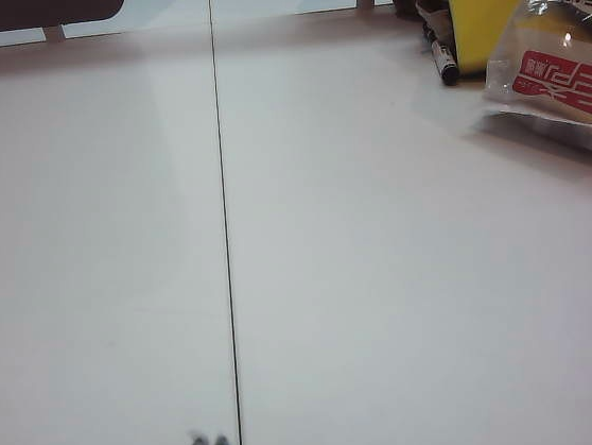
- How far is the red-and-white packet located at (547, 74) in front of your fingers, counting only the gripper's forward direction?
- Around 290 mm to go.
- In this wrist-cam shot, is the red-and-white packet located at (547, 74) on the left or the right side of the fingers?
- I'd say right.
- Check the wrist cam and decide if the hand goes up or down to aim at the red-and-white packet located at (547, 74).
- The gripper should go up.
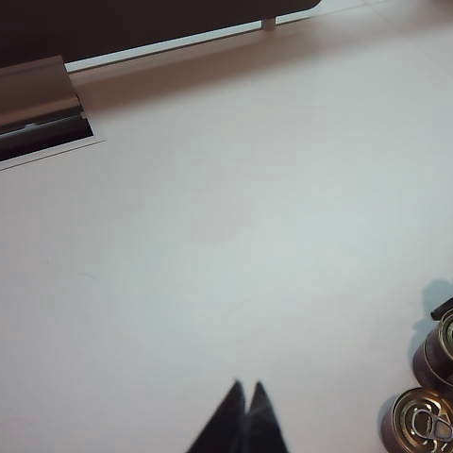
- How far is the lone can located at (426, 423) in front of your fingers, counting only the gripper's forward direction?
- Around 151 mm to go.
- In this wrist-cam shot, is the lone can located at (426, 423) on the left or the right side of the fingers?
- I'd say right.
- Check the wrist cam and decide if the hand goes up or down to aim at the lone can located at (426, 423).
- The gripper should go down.
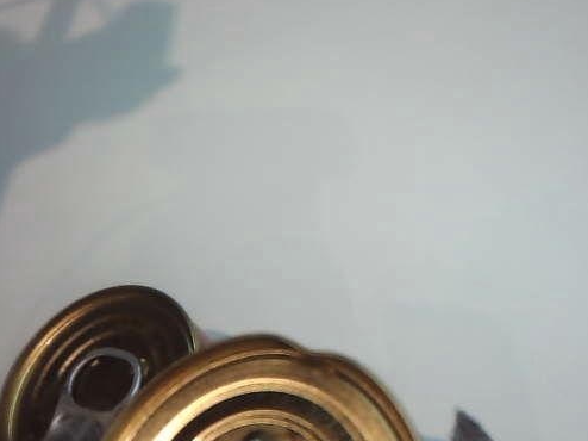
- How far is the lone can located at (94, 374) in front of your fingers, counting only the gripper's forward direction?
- Around 31 mm to go.
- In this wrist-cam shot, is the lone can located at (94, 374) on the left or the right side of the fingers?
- I'd say left.
